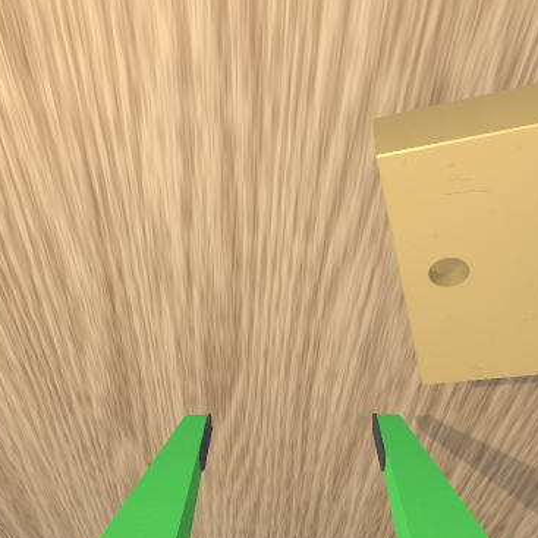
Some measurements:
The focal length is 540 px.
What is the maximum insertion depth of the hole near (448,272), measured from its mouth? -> 6 mm
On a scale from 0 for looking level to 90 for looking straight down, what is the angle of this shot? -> 47 deg
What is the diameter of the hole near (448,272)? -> 12 mm
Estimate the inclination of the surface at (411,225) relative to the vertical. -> 90 deg
